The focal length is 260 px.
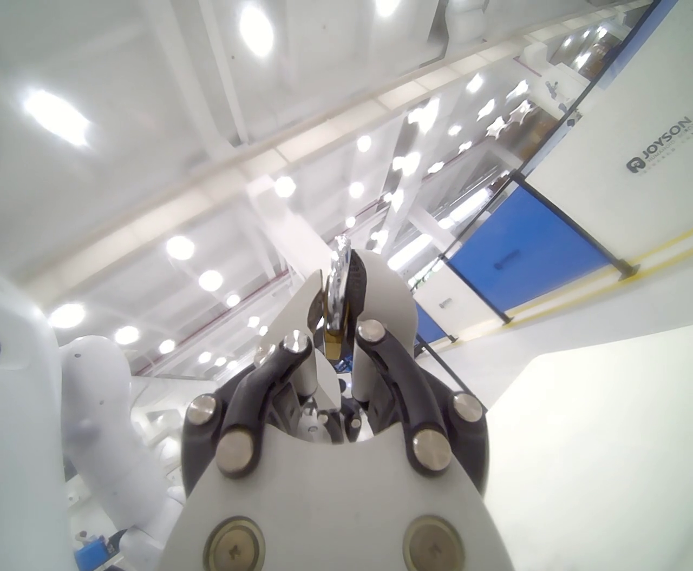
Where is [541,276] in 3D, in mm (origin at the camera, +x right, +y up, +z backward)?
(1770, -30, -2262)

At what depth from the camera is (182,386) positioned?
19.709ft

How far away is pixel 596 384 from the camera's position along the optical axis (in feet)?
1.312

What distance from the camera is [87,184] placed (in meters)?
2.651

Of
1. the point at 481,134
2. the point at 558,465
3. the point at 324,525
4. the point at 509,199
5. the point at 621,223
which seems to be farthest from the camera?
the point at 481,134

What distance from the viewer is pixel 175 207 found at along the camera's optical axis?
3.073 m

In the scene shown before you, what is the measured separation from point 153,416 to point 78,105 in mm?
6007

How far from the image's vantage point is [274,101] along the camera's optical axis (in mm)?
3318

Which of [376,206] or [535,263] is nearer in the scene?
[535,263]

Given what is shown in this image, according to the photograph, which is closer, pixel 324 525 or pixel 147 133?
pixel 324 525

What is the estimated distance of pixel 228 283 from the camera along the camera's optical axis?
4950 mm

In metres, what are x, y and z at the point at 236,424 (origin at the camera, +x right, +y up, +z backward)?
(-0.026, -0.037, -0.061)

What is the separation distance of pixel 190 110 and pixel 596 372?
3762 millimetres

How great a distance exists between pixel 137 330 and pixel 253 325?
247.9 centimetres

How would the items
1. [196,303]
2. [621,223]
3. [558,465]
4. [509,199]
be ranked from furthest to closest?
[196,303]
[509,199]
[621,223]
[558,465]

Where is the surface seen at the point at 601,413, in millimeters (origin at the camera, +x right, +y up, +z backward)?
(376, -207, -347)

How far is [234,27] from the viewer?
249.8 centimetres

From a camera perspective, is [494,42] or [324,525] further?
[494,42]

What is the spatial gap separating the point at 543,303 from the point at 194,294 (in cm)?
514.4

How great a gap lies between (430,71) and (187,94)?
3661 mm

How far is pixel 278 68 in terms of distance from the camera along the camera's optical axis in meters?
3.037

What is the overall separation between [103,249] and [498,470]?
389.1 cm

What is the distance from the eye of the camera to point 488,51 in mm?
4268
